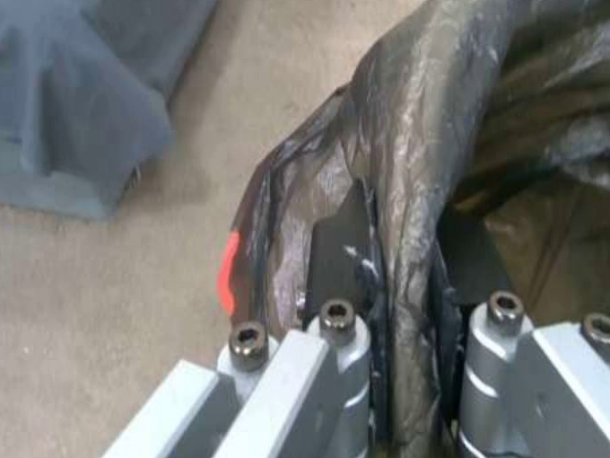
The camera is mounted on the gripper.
less depth (point (370,213) vs point (272,375)) ... point (272,375)
closest between point (33,25) and point (444,39) ... point (444,39)
camera distance point (335,56) minus point (569,402) (inches) ... 32.8
Euclidean distance point (272,375) to point (370,213) (inches) ... 2.1
